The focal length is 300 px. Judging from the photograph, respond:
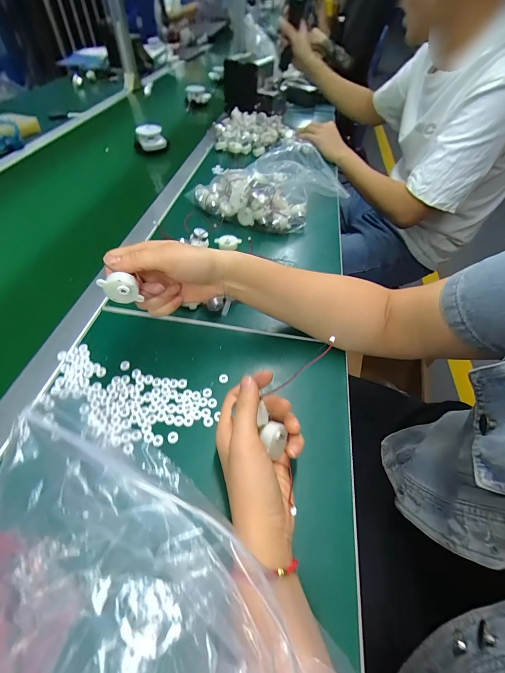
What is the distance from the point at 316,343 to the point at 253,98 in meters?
0.96

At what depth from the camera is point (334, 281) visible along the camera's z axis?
15.00 inches

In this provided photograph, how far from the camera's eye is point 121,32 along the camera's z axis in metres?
1.05

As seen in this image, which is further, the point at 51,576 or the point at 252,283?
the point at 252,283

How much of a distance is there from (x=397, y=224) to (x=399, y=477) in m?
0.56

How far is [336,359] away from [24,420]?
32.5 centimetres

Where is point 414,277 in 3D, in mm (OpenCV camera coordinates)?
(494, -180, 916)

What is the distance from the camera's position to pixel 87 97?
122.1 cm

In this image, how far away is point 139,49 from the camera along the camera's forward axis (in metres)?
1.25

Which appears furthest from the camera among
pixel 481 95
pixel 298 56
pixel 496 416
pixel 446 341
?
pixel 298 56

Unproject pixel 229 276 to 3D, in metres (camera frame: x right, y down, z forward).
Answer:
(-0.026, -0.068, 0.338)

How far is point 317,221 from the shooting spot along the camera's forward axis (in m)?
0.61

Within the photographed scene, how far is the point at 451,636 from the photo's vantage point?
0.771 ft

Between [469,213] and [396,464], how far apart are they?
67.1cm

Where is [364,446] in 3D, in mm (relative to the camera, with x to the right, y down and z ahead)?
(173, 169, 462)

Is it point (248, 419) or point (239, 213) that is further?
point (239, 213)

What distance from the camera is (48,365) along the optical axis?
38.8cm

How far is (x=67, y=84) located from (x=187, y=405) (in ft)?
4.57

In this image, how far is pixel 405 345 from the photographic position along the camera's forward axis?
0.37m

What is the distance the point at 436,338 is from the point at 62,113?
1.24 metres

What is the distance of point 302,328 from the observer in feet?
1.27

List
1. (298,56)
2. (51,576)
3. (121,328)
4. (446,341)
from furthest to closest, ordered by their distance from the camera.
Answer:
(298,56) → (121,328) → (446,341) → (51,576)

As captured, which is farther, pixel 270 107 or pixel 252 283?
pixel 270 107
